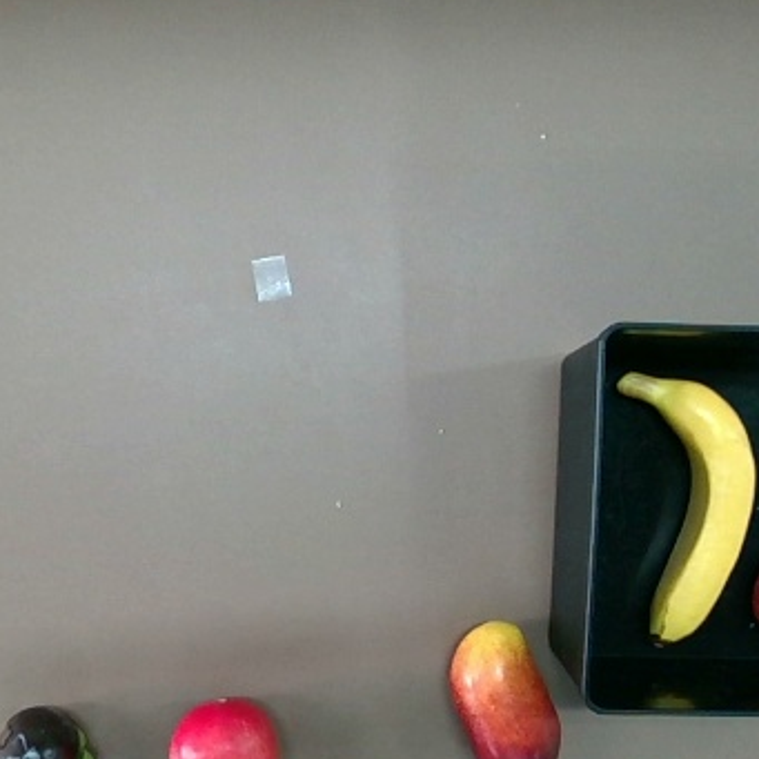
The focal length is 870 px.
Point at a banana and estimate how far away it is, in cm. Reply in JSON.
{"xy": [700, 415], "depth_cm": 58.2}
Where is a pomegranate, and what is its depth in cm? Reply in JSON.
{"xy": [225, 753], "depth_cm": 57.0}
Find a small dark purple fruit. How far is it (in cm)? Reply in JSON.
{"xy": [41, 748], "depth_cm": 58.4}
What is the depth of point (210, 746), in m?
0.571
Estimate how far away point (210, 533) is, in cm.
62.4
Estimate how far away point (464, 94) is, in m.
0.601
